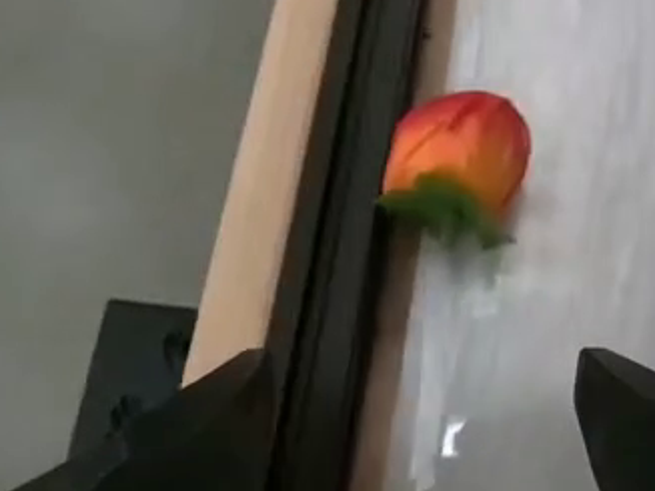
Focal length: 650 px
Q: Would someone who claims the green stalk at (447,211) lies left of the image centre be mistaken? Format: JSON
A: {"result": "yes"}
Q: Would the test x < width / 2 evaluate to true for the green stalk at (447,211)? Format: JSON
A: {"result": "no"}
